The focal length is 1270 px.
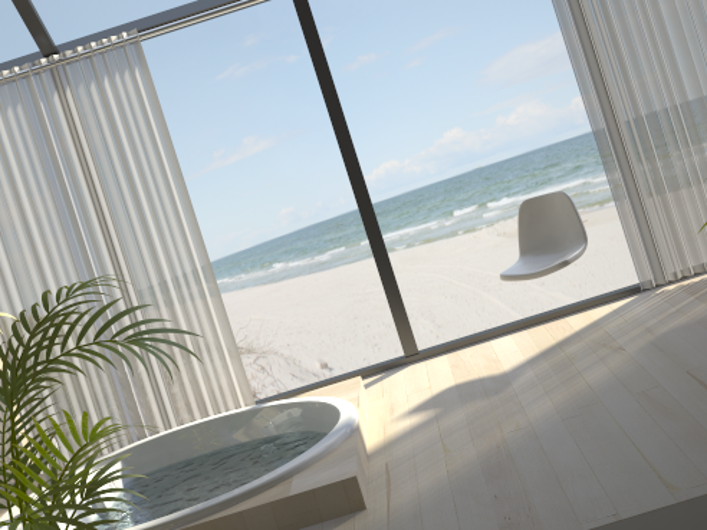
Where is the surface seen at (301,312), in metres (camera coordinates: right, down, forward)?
(-0.70, 0.62, 17.01)

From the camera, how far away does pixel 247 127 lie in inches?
658

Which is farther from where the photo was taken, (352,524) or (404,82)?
(404,82)

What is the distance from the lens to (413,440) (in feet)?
17.4

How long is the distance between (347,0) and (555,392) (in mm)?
12022

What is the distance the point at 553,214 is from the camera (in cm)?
636

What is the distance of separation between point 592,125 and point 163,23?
229 cm

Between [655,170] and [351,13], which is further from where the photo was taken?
[351,13]

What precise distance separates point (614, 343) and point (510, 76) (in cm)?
1121

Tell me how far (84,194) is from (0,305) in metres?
0.73

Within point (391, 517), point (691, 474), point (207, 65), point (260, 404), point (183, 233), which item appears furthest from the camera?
point (207, 65)

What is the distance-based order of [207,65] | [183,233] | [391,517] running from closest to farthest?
[391,517], [183,233], [207,65]

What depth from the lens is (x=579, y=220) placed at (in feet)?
20.5

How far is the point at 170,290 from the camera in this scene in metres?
6.63

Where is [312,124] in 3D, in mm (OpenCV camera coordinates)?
(-544, -1871, 16809)

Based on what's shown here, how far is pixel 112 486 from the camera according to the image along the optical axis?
19.2 ft

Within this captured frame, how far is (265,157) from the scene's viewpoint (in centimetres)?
1679

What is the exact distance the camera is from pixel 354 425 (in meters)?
5.29

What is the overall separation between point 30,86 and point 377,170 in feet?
34.7

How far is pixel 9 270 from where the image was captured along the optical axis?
21.9 ft

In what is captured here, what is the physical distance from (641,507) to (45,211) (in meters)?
3.80

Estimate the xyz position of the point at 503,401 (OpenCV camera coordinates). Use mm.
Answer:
(634, 570, 5465)

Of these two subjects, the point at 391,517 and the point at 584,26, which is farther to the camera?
the point at 584,26
